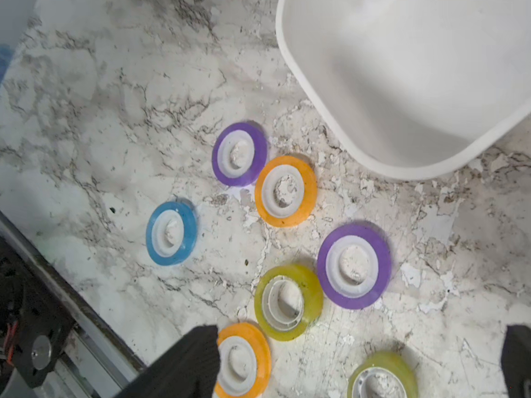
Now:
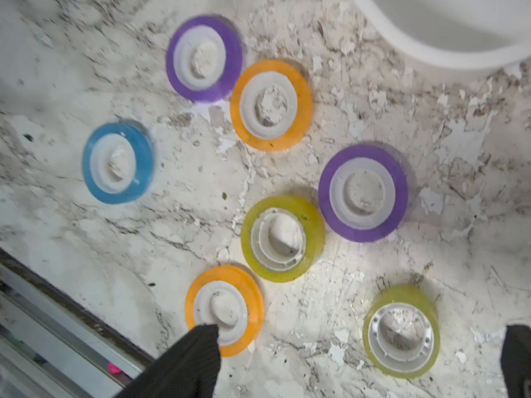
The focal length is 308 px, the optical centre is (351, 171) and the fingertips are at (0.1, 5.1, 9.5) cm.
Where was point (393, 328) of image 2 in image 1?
[378, 393]
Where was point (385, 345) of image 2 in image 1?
out of view
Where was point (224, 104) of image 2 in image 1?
[251, 188]
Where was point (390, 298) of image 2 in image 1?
[371, 362]
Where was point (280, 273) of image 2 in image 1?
[282, 333]
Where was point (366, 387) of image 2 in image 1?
out of view
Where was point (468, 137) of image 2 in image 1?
[440, 220]
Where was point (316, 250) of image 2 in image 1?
[314, 314]
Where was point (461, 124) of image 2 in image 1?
[434, 209]
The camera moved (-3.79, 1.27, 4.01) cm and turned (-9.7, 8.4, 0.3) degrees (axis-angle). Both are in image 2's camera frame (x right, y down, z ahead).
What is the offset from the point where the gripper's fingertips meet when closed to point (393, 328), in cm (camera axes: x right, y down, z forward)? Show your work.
Same point in image 1: (378, 393)
Lens distortion: small
Without the rotation = (378, 393) rotated by (9.7, -8.4, -0.3) degrees = (333, 321)
Parallax in x = 333 - 393 = -60 px
Pixels from centre = 333 - 351 = -18 px
Depth = (focal length * move right - pixels from centre * move ahead) / parallax = (308 * (-3.79) - (-18) * 4.01) / (-60) = (-1167.32 - (-72.18)) / (-60) = -1095.14 / (-60) = 18.3 cm
Right of the camera ~ 2.5 cm
Down from the camera ~ 8.7 cm
From the fingertips = (right, down, depth) - fingertips = (2.5, 8.7, 18.3) - (0.1, 5.1, 9.5) = (2.4, 3.6, 8.8) cm
Would closing now pinch that exact spot? no
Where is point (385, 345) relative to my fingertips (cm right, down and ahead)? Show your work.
Same point in image 1: out of view, so can't triangulate
Estimated depth ~ 17.7 cm
Right of the camera ~ 1.9 cm
Down from the camera ~ 9.3 cm
From the fingertips = (right, down, depth) - fingertips = (1.9, 9.3, 17.7) - (0.1, 5.1, 9.5) = (1.8, 4.2, 8.2) cm
Would closing now pinch that exact spot? no
